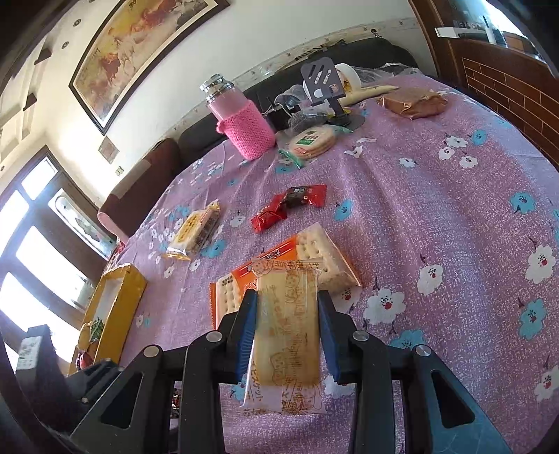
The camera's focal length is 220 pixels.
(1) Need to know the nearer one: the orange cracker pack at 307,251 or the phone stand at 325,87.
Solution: That's the orange cracker pack.
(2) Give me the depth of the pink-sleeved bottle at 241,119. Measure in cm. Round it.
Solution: Somewhere near 34 cm.
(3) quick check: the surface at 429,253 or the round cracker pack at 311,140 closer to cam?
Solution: The surface at 429,253 is nearer.
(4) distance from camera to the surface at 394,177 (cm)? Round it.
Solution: About 18 cm.
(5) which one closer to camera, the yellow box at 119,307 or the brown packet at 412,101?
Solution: I'd say the brown packet.
